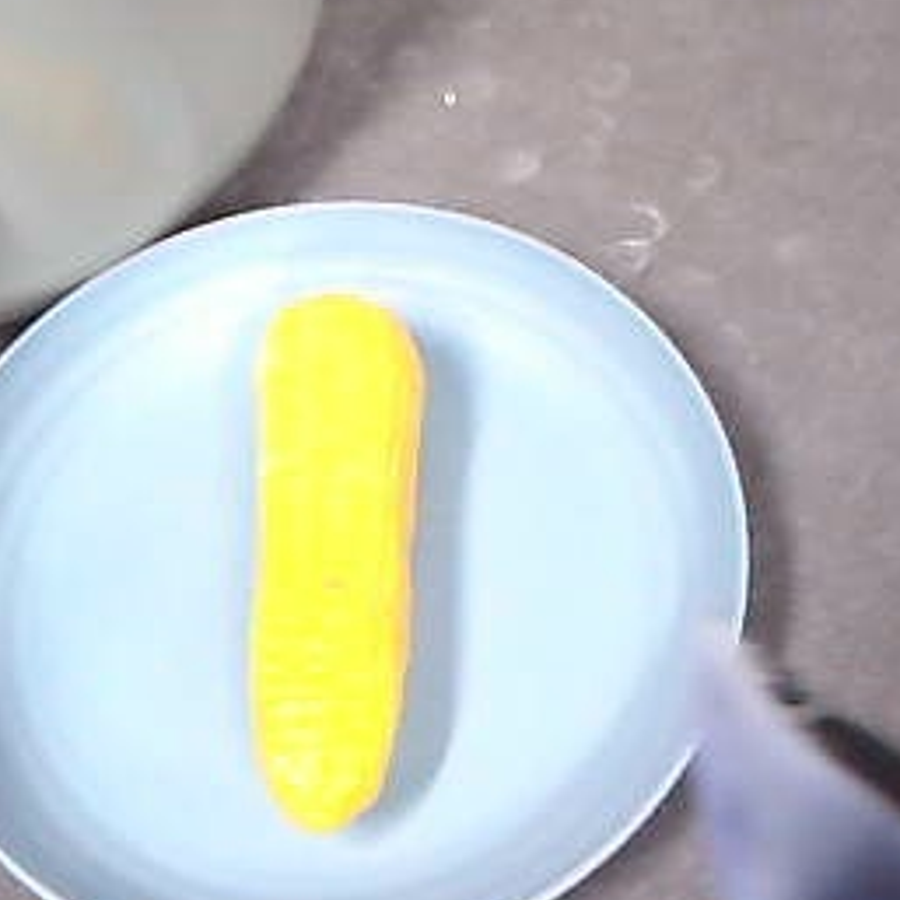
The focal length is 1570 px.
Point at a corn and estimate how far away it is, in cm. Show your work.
Pixel: (337, 365)
Edge pixels: (333, 828), (340, 296)
Apparent size = √((340 - 333)² + (828 - 296)²) = 532 px
Actual size ≈ 12.7 cm
Distance = focal length × actual size / apparent size = 1570 × 12.7 / 532 = 37.5 cm
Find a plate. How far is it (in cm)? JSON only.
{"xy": [82, 530], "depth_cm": 40.4}
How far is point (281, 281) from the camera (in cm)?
42.7
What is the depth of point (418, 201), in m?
0.449
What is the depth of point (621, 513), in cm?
37.6
